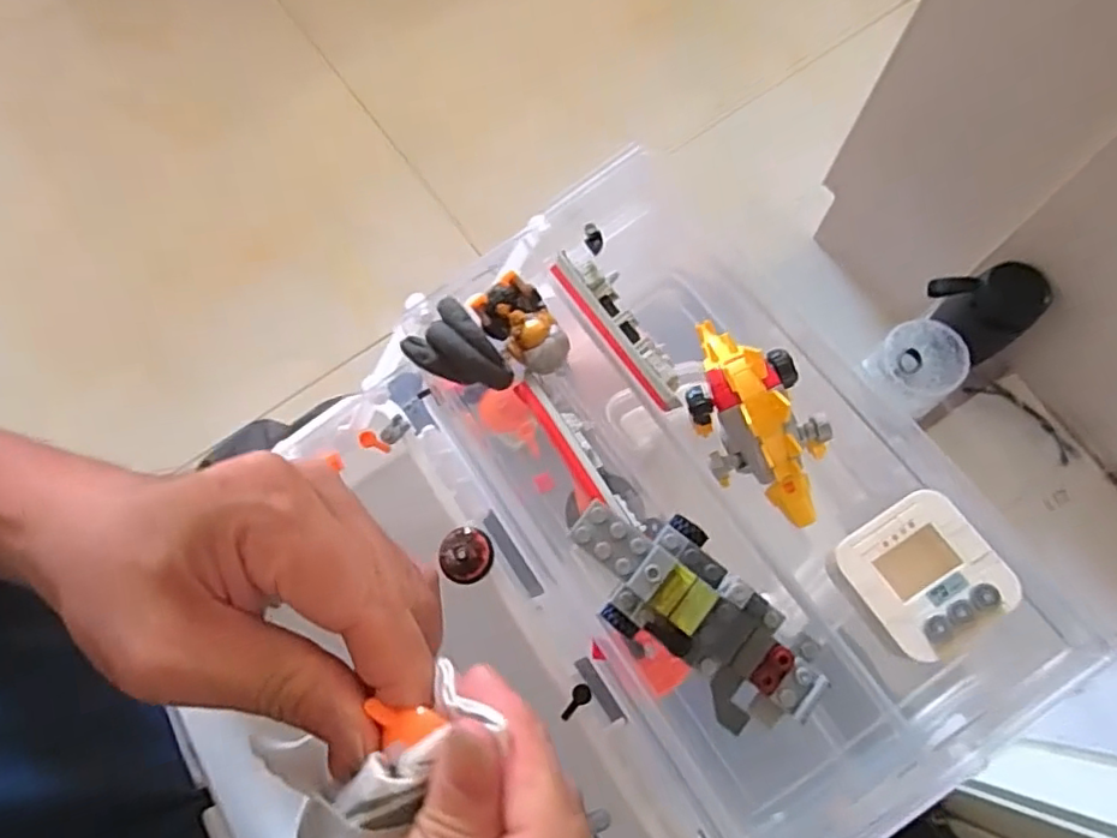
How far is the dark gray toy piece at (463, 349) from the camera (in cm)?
26.8
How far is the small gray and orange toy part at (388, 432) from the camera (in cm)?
32.3
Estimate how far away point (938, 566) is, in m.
0.210
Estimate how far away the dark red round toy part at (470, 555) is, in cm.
29.8
